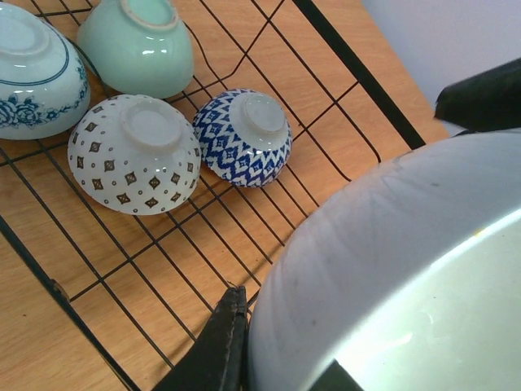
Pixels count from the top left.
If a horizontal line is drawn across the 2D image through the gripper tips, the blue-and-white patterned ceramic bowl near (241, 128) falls above it.
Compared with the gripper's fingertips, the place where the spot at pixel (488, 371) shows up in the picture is lower.
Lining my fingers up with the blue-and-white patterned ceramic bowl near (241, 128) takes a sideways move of 21mm left.
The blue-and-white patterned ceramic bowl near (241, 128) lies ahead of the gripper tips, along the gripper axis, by 241mm.
